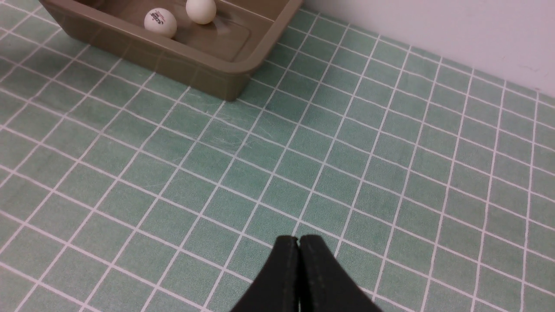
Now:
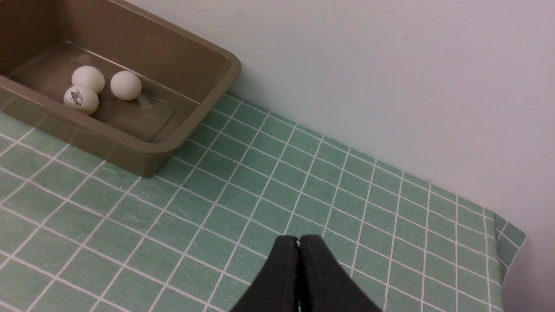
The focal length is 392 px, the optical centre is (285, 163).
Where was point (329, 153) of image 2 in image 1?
[418, 65]
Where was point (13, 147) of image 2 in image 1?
[105, 78]
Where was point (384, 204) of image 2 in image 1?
[483, 117]
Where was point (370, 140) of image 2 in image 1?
[466, 46]
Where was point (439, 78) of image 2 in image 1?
out of view
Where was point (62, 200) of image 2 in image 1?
[155, 126]
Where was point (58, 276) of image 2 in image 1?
[160, 195]
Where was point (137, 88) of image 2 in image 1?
[212, 10]
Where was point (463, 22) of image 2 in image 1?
out of view
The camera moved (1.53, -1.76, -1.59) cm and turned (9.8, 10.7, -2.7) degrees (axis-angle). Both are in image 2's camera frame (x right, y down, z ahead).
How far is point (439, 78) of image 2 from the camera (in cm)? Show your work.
In image 1: out of view, so can't triangulate
Depth by eye ~ 53.2 cm
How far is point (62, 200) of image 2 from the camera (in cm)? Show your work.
In image 1: (155, 126)
Lens distortion: small
Corrected for the turn = (155, 126) rotated by (-9.8, -10.7, 2.7) degrees = (68, 185)
Shift in y = 185 - 200 = -15 px
Pixels from centre = 185 - 163 = 22 px
Depth = (focal length * move down - pixels from centre * move ahead) / shift = (392 * (-1.76) - 22 * (-1.59)) / (-15) = (-689.92 - (-34.98)) / (-15) = -654.94 / (-15) = 43.7 cm
